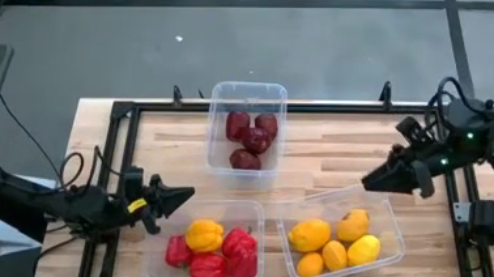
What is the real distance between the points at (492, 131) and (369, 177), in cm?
21.0
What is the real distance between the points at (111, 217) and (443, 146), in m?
0.643
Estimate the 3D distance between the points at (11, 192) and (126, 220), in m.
0.230
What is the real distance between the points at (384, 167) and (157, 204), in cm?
44.9
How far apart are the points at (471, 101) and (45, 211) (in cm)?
86.1
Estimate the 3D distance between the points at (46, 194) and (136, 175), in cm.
19.9
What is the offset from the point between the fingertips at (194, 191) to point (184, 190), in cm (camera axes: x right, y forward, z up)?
-1.8, -0.3, 0.3
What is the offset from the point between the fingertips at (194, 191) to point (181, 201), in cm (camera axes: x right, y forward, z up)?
-2.5, -0.9, -2.1
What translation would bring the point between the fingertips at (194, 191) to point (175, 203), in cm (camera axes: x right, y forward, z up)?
-3.6, -1.1, -2.4
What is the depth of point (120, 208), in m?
0.844
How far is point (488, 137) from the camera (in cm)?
64.5
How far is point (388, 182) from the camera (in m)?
0.693
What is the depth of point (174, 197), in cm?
86.1
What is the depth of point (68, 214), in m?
0.845
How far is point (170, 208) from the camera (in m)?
0.863
